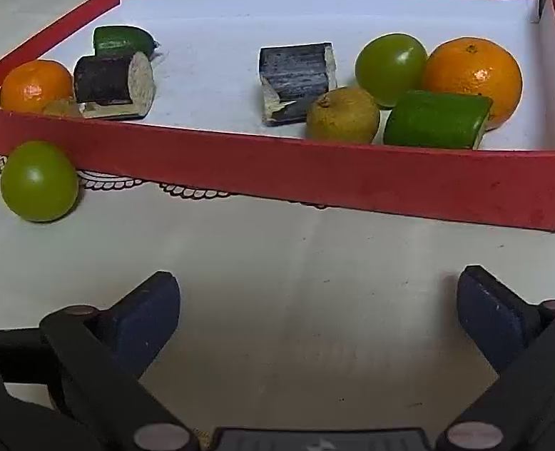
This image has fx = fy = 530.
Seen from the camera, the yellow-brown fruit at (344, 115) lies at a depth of 21 centimetres.
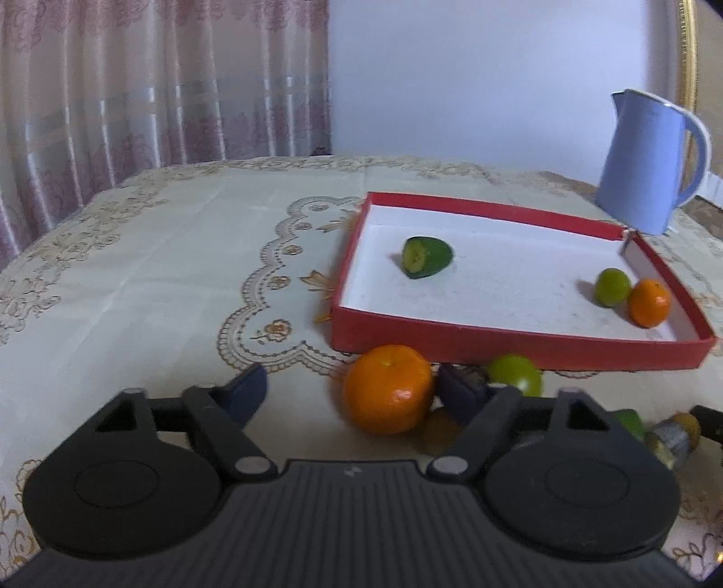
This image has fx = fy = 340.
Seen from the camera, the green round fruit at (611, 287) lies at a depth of 22 centimetres.
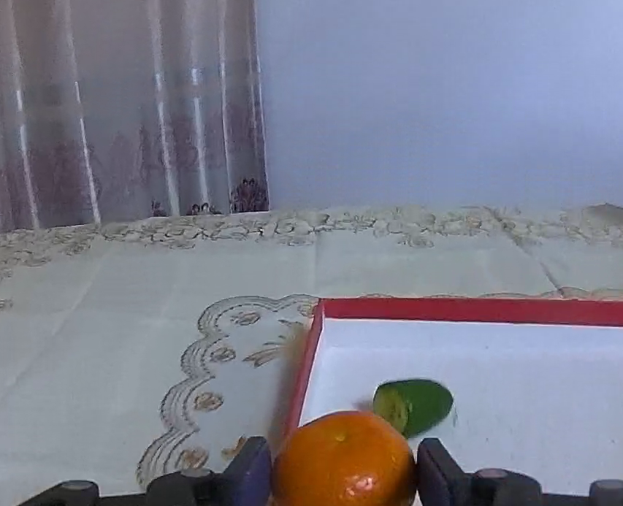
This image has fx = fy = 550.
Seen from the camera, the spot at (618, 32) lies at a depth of 91 centimetres.
